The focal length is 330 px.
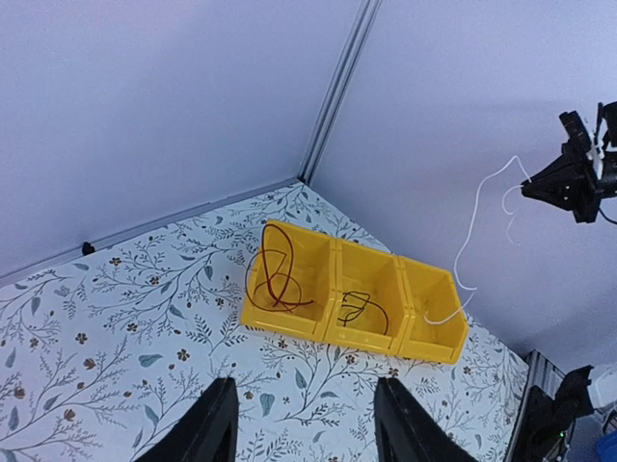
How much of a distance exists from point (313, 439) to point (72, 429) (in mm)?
292

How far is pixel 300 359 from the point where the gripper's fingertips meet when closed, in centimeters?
37.5

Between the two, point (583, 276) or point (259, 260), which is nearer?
point (259, 260)

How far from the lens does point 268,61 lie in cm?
54.3

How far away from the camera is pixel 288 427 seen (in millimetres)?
357

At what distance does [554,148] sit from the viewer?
481 millimetres

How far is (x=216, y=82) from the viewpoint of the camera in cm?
49.2

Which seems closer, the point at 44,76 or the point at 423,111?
the point at 44,76

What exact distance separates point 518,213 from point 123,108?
0.717 m

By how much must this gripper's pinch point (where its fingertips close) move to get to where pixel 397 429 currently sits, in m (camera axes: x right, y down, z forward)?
(0.023, -0.001, -0.024)

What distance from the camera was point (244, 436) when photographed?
332 millimetres

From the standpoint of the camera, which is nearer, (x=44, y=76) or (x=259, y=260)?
(x=44, y=76)

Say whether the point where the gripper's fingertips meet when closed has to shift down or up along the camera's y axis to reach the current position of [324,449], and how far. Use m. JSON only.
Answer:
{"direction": "down", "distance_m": 0.227}

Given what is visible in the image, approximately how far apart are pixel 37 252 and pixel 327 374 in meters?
0.489

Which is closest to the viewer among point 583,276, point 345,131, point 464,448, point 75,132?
point 75,132

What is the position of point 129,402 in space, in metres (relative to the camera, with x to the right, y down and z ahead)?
(-0.208, 0.209, 0.313)

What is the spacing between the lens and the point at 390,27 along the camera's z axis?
60.9 centimetres

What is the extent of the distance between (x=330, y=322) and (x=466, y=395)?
11.19 inches

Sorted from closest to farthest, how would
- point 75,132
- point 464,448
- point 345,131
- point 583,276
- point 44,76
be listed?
point 44,76
point 75,132
point 464,448
point 583,276
point 345,131

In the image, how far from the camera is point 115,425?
28.4 centimetres

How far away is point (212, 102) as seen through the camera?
0.516m

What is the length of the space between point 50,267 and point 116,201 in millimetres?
156

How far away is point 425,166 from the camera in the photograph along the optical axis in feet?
2.193

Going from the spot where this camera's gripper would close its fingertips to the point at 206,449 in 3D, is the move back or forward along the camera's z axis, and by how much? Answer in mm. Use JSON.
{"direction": "back", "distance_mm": 30}

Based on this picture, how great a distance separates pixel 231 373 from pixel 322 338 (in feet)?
0.446

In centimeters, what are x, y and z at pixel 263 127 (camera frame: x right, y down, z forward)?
(-8.6, -20.3, 65.0)

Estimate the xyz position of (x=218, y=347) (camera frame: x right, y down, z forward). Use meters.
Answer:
(-0.118, 0.165, 0.415)
